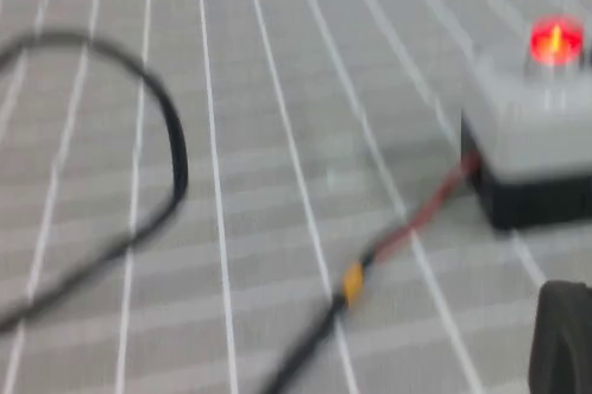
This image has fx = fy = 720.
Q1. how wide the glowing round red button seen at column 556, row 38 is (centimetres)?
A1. 2.3 cm.

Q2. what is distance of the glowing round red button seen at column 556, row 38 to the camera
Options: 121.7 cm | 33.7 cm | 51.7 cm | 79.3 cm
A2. 33.7 cm

